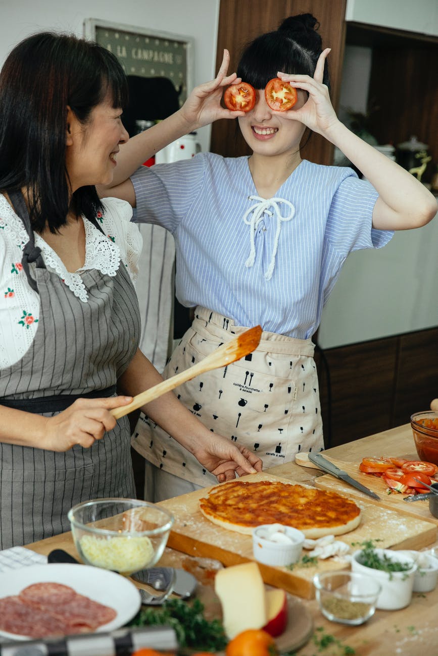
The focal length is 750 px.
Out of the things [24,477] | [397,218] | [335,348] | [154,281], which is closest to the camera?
[24,477]

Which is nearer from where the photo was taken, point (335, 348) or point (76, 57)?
point (76, 57)

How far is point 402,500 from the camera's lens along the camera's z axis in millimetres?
1379

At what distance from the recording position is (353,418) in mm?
3576

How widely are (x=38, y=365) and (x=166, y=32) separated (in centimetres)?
191

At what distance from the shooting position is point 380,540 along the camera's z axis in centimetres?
117

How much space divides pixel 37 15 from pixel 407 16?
1.54 m

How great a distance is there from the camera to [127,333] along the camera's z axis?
58.7 inches

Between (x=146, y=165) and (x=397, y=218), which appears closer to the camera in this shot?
(x=397, y=218)

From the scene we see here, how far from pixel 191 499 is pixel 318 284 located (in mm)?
696

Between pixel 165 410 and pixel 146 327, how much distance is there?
1006 mm

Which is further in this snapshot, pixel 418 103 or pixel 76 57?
pixel 418 103

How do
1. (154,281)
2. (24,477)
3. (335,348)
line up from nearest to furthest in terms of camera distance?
1. (24,477)
2. (154,281)
3. (335,348)

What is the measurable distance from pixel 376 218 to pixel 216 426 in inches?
24.4

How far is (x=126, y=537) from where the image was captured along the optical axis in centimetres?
100

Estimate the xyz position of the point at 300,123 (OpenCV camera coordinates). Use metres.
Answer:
(0.20, -0.49, 1.80)

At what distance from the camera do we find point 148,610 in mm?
904

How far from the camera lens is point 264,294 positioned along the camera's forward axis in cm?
175

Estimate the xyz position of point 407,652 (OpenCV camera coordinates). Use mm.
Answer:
(233, 400, 918)

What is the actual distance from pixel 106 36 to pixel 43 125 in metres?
1.49

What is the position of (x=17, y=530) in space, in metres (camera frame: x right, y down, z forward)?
(-0.37, 0.37, 1.37)

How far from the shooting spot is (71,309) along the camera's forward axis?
1.36 meters

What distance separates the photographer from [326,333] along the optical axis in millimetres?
3316
